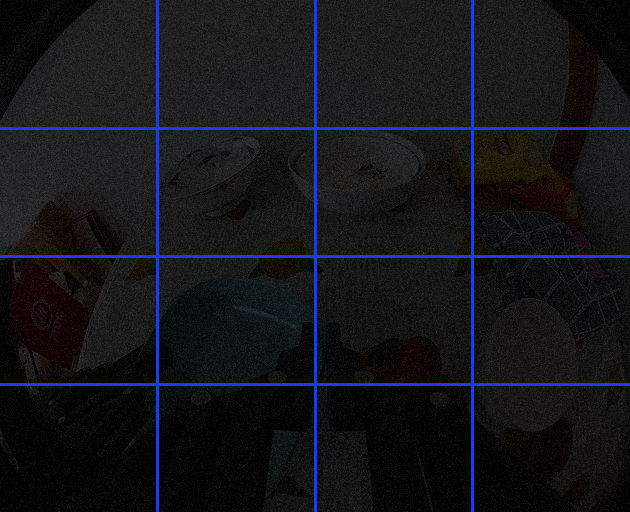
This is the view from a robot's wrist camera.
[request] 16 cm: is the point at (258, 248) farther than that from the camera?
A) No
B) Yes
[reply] B
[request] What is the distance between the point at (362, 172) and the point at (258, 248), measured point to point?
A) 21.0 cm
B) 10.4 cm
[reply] A
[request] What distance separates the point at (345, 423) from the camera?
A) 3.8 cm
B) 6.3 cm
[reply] B
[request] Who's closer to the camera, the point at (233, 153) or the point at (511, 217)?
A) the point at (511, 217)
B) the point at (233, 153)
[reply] A
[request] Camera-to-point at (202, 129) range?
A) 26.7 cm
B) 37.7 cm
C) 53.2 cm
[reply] B
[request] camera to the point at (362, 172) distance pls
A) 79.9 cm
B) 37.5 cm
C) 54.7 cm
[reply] B
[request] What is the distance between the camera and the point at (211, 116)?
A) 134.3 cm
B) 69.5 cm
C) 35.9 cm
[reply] C
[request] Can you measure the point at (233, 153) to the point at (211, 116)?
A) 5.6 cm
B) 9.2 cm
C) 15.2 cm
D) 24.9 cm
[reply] B
